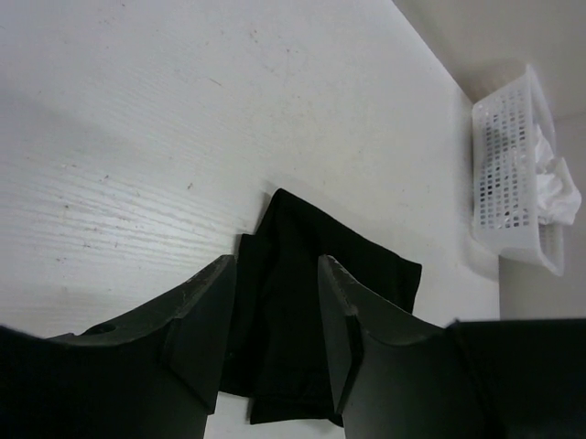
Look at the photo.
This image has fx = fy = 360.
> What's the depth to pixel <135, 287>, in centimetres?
21.9 centimetres
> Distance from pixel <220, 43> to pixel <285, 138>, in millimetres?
93 millimetres
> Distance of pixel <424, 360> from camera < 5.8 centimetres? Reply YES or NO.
YES
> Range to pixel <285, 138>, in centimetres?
32.2 centimetres
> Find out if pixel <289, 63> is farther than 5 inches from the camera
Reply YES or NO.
YES
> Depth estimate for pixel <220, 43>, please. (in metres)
0.280 metres
